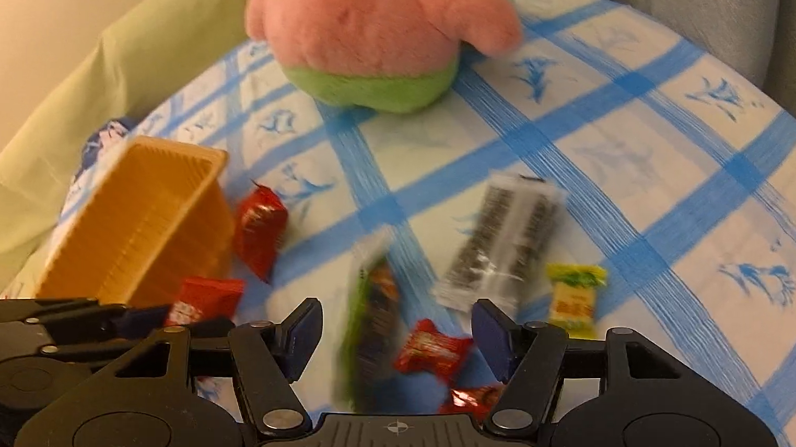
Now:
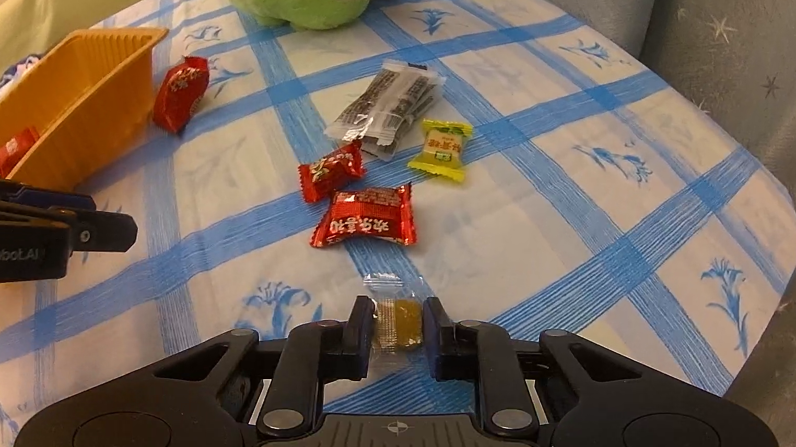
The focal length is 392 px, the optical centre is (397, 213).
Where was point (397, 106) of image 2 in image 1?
[516, 260]
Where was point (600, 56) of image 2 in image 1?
[731, 99]
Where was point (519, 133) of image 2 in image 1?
[657, 257]
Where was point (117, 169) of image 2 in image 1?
hidden
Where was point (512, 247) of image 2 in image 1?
hidden
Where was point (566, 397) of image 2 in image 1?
on the gripper
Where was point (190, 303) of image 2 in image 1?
out of view
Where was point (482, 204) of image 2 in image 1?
hidden
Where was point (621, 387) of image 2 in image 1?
on the gripper
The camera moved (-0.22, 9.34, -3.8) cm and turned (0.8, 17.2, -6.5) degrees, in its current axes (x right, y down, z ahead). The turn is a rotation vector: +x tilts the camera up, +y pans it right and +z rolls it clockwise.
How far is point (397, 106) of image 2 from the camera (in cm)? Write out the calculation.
Match in image 1: (516, 260)
Lens distortion: small
Without the rotation = (516, 260) rotated by (-0.8, -17.2, 6.5) degrees = (389, 270)
Shift in y = 270 − 106 = 164 px
Pixels from centre = 270 − 213 = 57 px
Depth = (focal length × move down − pixels from centre × move ahead) / shift = (392 × 9.34 − 57 × (-3.8)) / 164 = (3661.28 − (-216.6)) / 164 = 3877.88 / 164 = 23.6 cm
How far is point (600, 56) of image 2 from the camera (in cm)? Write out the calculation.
Match in image 1: (731, 99)
Lens distortion: too large to triangulate
Depth by eye ≈ 32.0 cm
